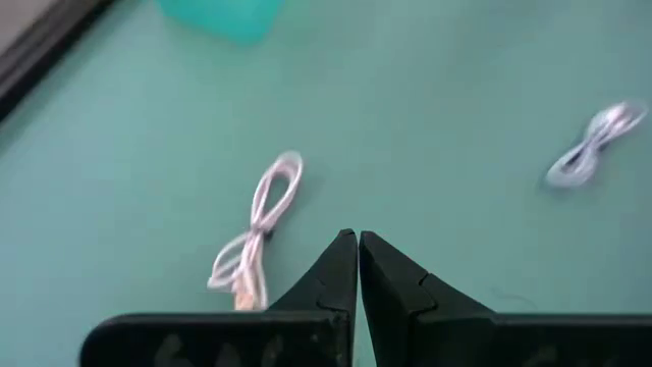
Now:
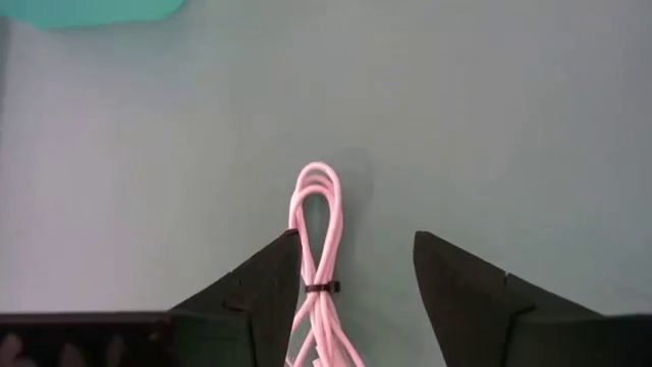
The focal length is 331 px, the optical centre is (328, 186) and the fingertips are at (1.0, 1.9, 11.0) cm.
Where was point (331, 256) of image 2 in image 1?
[277, 213]
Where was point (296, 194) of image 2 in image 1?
[271, 169]
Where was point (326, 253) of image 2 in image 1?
[275, 210]
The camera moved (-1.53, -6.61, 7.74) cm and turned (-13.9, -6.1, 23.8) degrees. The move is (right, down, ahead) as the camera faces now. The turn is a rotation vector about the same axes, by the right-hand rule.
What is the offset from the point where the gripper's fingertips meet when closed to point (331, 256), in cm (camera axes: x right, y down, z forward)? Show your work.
In image 1: (277, 213)
Lens distortion: small
Without the rotation = (277, 213) rotated by (13.9, 6.1, -23.8) degrees = (310, 146)
Disparity in y = 146 - 256 = -110 px
Pixels from centre = 146 - 186 = -40 px
Depth = (focal length * move down - pixels from centre * move ahead) / disparity = (331 * (-6.61) - (-40) * 7.74) / (-110) = (-2187.91 - (-309.6)) / (-110) = -1878.31 / (-110) = 17.1 cm
Right of the camera = (x - centre x) * depth / focal length = (331 - 328) * 17.1 / 331 = 0.2 cm
Down from the camera = (y - centre y) * depth / focal length = (256 - 186) * 17.1 / 331 = 3.6 cm
Offset = (right, down, depth) - fingertips = (0.2, 3.6, 17.1) - (1.0, 1.9, 11.0) = (-0.8, 1.7, 6.1) cm
If I closed now, would that point be between the fingertips? no
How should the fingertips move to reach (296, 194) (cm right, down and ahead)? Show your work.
In image 1: (271, 169)
Lens distortion: small
Without the rotation = (271, 169) rotated by (13.9, 6.1, -23.8) degrees = (286, 107)
Disparity in y = 107 - 194 = -87 px
Pixels from centre = 107 - 186 = -79 px
Depth = (focal length * move down - pixels from centre * move ahead) / disparity = (331 * (-6.61) - (-79) * 7.74) / (-87) = (-2187.91 - (-611.46)) / (-87) = -1576.45 / (-87) = 18.1 cm
Right of the camera = (x - centre x) * depth / focal length = (296 - 328) * 18.1 / 331 = -1.7 cm
Down from the camera = (y - centre y) * depth / focal length = (194 - 186) * 18.1 / 331 = 0.4 cm
Offset = (right, down, depth) - fingertips = (-1.7, 0.4, 18.1) - (1.0, 1.9, 11.0) = (-2.7, -1.5, 7.1) cm
If I closed now, would that point be between the fingertips? no
